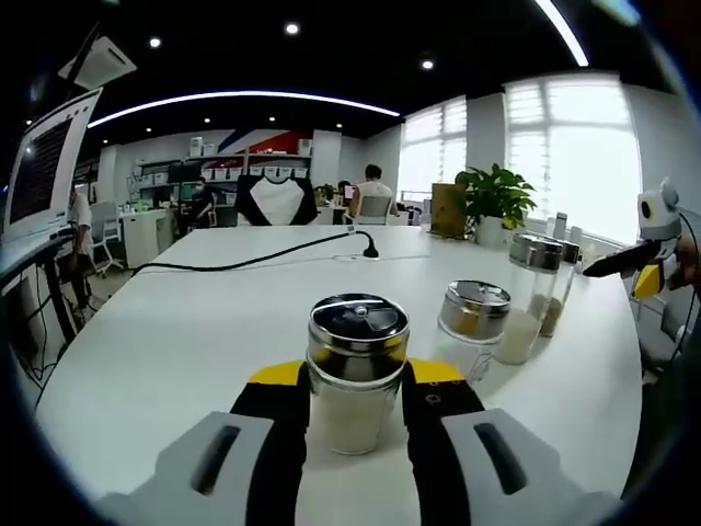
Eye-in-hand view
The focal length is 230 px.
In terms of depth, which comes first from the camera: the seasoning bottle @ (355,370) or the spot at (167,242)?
the seasoning bottle @ (355,370)
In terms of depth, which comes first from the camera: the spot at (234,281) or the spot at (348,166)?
the spot at (234,281)
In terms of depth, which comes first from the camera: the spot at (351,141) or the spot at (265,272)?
the spot at (265,272)
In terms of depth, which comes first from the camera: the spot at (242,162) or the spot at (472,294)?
the spot at (472,294)
